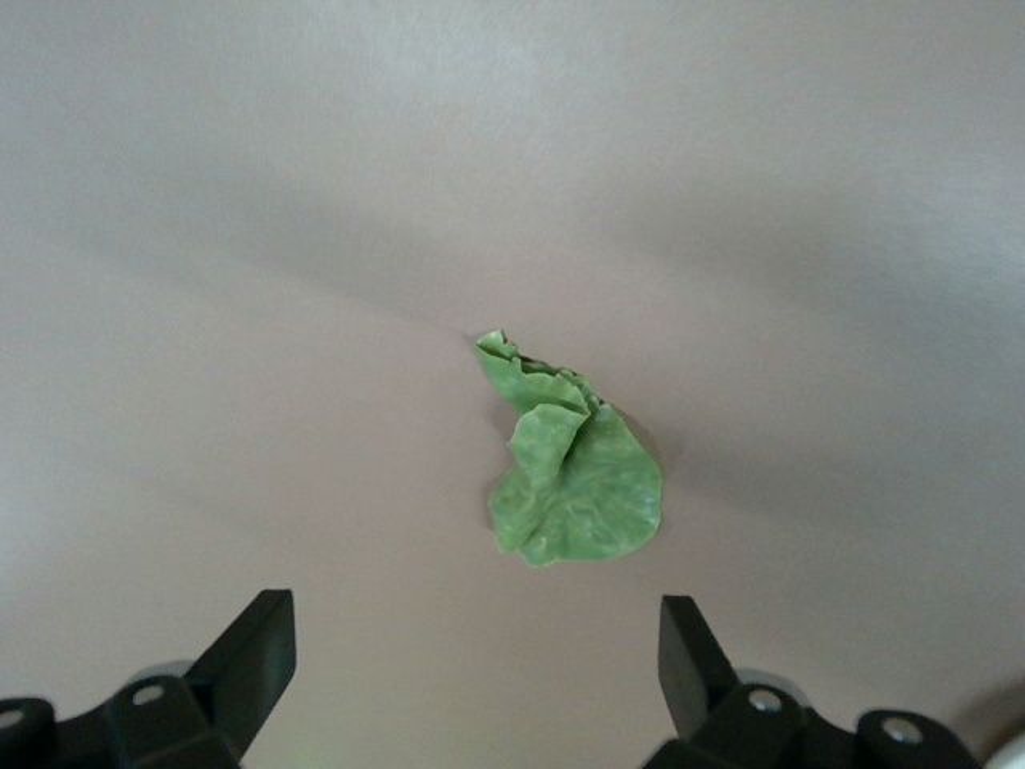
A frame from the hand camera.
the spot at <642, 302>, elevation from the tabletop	0 centimeters.
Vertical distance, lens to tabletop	31 centimeters.
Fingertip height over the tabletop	19 centimeters.
